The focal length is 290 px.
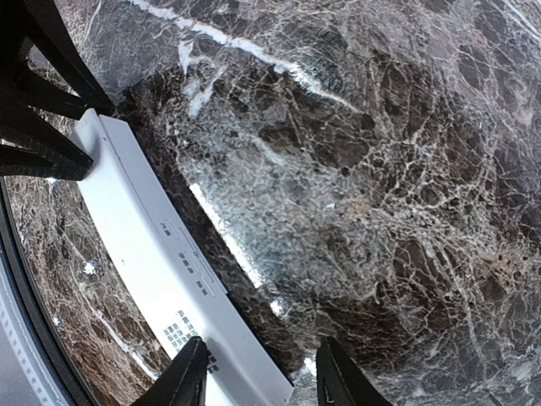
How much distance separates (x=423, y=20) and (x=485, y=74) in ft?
0.11

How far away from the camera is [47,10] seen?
8.1 cm

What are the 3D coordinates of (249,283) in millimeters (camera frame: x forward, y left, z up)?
(117, 5, -33)

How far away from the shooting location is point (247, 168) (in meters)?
0.12

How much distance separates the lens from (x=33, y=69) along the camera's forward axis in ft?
0.58

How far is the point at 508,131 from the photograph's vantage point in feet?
0.27

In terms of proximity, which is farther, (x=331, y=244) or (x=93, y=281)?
(x=93, y=281)

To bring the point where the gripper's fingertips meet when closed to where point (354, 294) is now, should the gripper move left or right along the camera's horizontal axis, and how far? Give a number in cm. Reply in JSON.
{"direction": "right", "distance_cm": 3.5}

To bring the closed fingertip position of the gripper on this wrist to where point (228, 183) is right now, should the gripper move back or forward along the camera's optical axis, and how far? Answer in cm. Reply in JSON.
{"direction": "forward", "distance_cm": 2.6}

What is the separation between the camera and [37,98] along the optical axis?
111 millimetres

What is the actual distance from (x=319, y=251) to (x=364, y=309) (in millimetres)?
29

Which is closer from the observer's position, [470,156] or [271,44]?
[470,156]

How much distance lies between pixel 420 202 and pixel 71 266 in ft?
0.64

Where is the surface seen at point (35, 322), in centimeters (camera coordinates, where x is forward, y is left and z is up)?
(18.0, 19.5, -10.2)

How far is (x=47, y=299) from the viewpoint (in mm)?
170

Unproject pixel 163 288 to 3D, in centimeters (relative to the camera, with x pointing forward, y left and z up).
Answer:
(10.0, 3.7, -3.2)

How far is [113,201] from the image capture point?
0.355 feet

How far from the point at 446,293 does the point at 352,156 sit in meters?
0.07

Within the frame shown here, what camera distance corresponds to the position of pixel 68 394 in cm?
17.2

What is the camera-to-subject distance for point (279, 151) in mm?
112

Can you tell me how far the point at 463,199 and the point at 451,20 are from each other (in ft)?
0.25

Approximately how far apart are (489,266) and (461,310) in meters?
0.02

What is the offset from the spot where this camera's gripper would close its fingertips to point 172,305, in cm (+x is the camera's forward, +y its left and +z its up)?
(0.5, 3.4, 1.4)

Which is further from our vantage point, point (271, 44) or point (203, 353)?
point (271, 44)

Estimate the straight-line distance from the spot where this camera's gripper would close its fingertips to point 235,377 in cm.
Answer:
1.5
